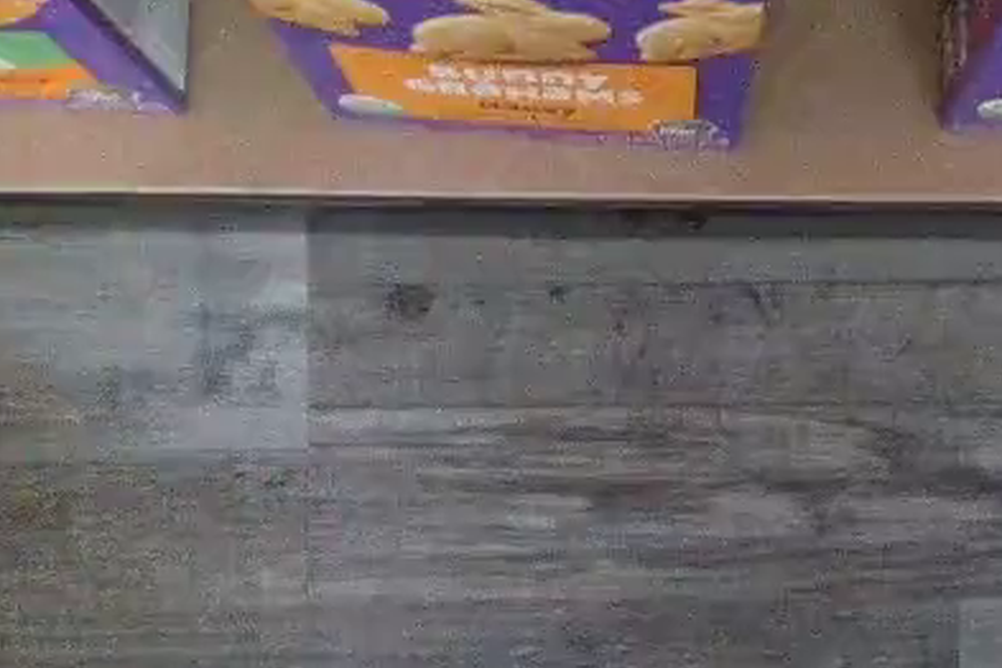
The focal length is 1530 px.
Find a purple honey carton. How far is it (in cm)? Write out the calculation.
Location: (508, 11)
Edge pixels: (274, 21), (763, 21)
Size in pixels = 763 - 274 = 489 px
Physical size ≈ 13.4 cm
Depth = focal length · physical size / size in pixels = 1530 · 13.4 / 489 = 41.9 cm
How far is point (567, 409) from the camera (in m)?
0.592
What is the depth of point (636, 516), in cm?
59.0
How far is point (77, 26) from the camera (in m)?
0.436
